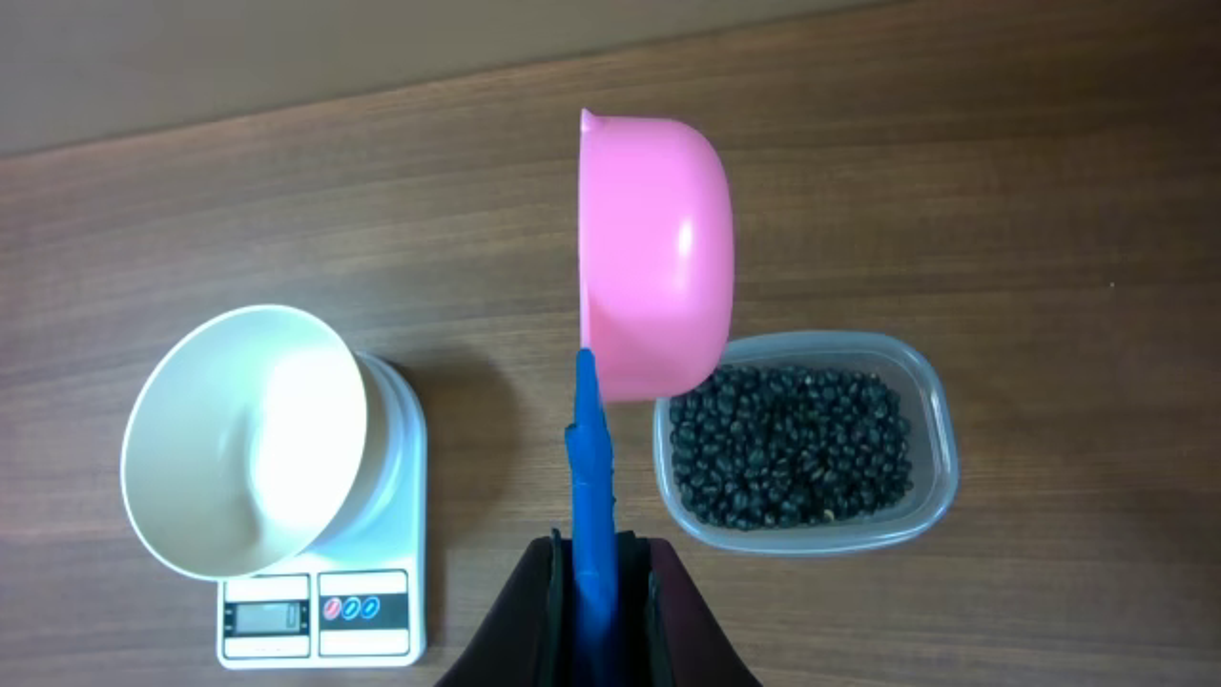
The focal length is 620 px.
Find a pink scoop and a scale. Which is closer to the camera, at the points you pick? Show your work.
Pink scoop: at (655, 218), depth: about 13.0 cm
Scale: at (325, 613), depth: about 41.8 cm
Depths: 13.0 < 41.8
Answer: pink scoop
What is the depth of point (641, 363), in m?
0.14
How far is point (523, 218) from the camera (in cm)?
49.8
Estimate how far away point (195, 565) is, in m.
0.36
